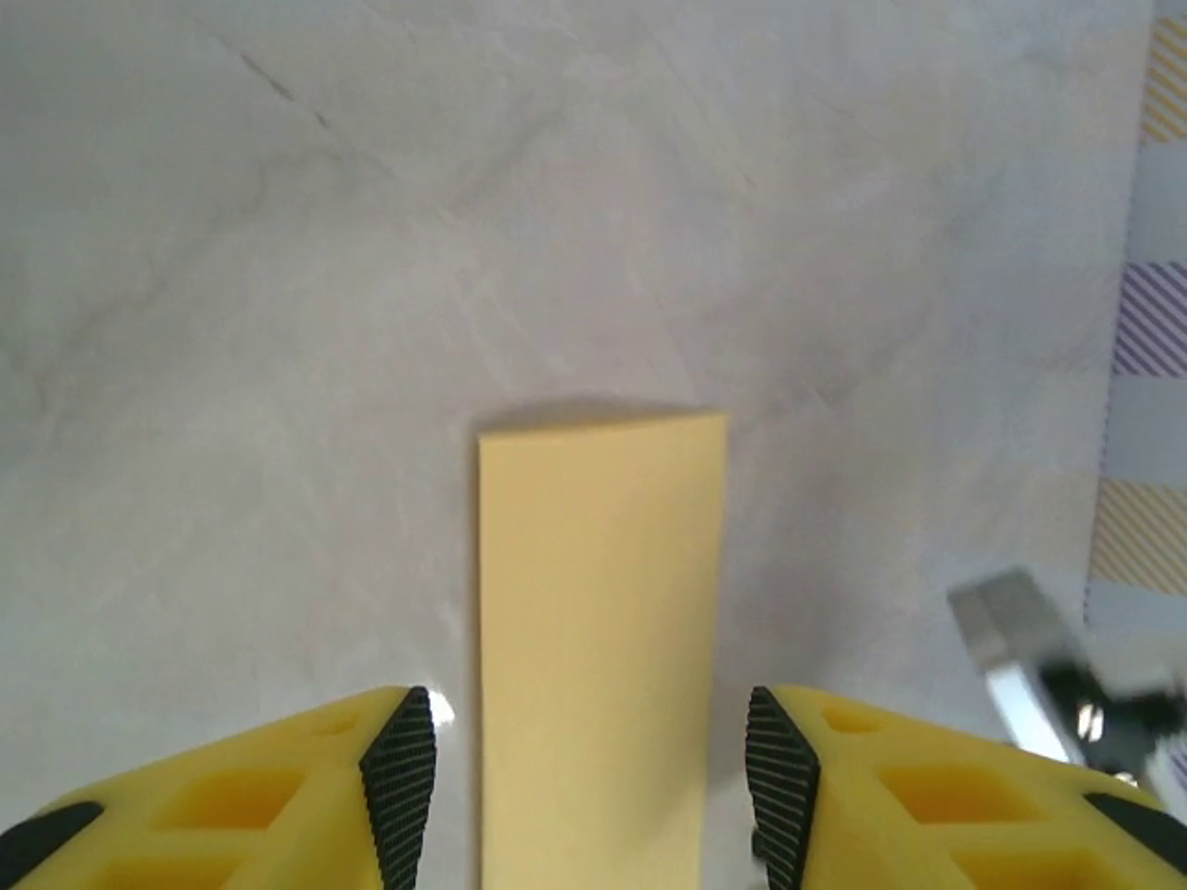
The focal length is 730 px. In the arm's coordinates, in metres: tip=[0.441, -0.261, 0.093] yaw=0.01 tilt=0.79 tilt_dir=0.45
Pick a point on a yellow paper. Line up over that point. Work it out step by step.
Yellow paper: at (599, 518)
Spot straight below the gripper: (326, 577)
Offset right in the picture ~ 0.077 m
Offset up in the picture ~ 0.000 m
Picture right, in the arm's axes = (cos(yaw), sin(yaw)) = (cos(0.01), sin(0.01)) = (1.000, 0.010)
Picture up, in the arm's axes = (-sin(yaw), cos(yaw)) = (-0.010, 1.000)
Move = offset right * picture right + offset up * picture up = 0.077 * (1.000, 0.010) + 0.000 * (-0.010, 1.000) = (0.077, 0.001) m
Target = tip + move = (0.441, -0.261) + (0.077, 0.001) = (0.518, -0.260) m
Distance to move = sqrt(0.077**2 + 0.001**2) = 0.077 m
Already lined up (within 0.02 m)? 0.077 >= 0.02, so no
